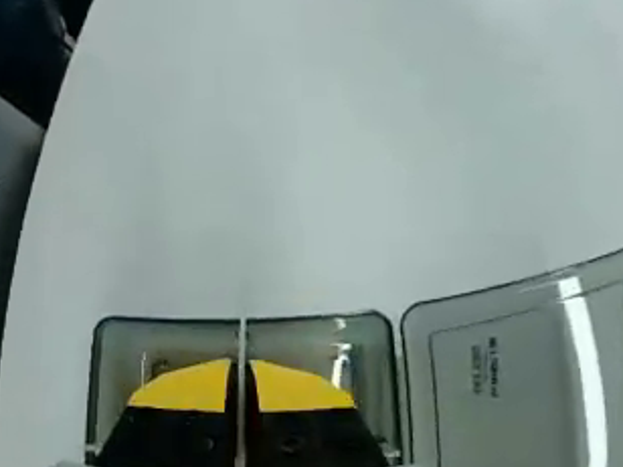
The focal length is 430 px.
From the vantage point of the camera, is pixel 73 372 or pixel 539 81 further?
pixel 539 81

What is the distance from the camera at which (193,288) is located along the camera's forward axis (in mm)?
206

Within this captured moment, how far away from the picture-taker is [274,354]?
0.154 metres

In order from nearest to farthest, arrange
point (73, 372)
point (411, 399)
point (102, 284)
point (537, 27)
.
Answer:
point (411, 399) → point (73, 372) → point (102, 284) → point (537, 27)

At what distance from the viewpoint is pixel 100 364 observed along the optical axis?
145mm

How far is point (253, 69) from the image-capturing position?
26.9 centimetres

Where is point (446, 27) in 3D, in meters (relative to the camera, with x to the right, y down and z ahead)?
(0.114, -0.156, 0.299)

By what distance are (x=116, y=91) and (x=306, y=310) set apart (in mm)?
193

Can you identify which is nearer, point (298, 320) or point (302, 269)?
point (298, 320)

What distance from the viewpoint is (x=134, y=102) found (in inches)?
9.98

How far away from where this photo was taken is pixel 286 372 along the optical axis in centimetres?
10.6

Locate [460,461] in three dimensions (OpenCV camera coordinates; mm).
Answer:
(62, 90, 144)

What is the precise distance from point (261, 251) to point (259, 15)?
192mm

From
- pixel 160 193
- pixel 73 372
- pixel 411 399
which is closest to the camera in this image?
pixel 411 399

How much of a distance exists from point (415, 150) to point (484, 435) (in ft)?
0.536

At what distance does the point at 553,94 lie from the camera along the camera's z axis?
0.277 metres

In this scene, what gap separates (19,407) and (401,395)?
18.4cm

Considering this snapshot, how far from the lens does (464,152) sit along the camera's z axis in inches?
9.82

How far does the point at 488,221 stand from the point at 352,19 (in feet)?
0.596

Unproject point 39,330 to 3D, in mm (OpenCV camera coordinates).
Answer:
(-140, 57, 189)

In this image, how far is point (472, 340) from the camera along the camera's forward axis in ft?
0.532

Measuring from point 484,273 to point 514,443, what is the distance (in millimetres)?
98

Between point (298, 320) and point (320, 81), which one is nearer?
point (298, 320)
